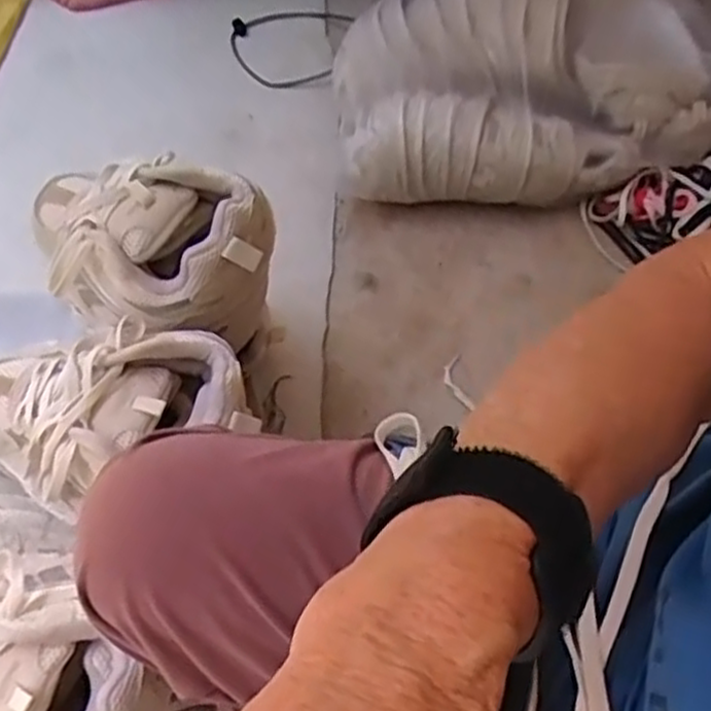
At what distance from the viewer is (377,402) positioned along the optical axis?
901 millimetres

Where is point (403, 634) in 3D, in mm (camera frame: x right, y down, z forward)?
(10, 59, 161)

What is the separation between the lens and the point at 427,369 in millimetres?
922

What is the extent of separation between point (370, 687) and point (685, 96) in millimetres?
1066

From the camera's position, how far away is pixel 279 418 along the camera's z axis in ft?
2.85

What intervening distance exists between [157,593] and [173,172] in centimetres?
32.8

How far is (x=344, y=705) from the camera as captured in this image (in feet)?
0.48

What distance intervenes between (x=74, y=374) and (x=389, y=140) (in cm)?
55.8

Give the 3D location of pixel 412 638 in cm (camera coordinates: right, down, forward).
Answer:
(1.2, 5.9, 15.9)

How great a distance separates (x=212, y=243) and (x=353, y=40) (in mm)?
639

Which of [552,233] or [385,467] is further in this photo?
[552,233]

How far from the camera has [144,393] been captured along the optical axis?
51.0 centimetres

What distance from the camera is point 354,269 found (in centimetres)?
100.5

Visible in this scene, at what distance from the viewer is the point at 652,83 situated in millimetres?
1017

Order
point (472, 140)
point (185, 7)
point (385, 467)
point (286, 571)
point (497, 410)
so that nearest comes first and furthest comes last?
1. point (497, 410)
2. point (286, 571)
3. point (385, 467)
4. point (472, 140)
5. point (185, 7)

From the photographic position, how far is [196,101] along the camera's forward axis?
117.5cm

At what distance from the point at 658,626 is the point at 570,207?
2.641 ft

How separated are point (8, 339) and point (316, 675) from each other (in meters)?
0.88

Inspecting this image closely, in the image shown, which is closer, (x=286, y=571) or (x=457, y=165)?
(x=286, y=571)

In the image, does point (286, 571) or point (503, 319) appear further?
point (503, 319)

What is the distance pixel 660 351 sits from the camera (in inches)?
10.26

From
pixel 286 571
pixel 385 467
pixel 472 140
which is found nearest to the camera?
pixel 286 571

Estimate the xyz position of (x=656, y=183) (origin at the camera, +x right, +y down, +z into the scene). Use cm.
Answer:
(41.1, -23.4, 103.5)
